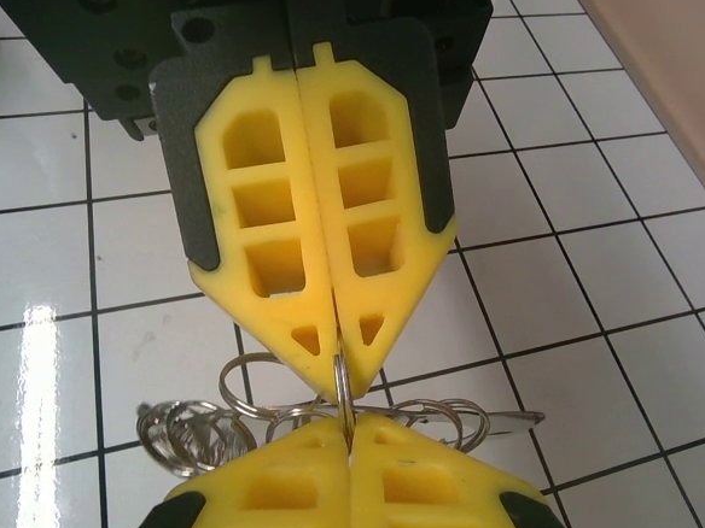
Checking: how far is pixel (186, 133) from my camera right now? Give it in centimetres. 8.5 centimetres
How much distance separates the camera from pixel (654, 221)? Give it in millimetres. 478 millimetres
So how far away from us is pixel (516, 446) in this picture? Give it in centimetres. 35.4 centimetres
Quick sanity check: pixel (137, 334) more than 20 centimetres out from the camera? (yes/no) yes
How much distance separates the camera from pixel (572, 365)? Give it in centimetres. 39.1 centimetres
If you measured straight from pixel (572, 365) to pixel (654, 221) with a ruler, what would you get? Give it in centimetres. 19.4 centimetres
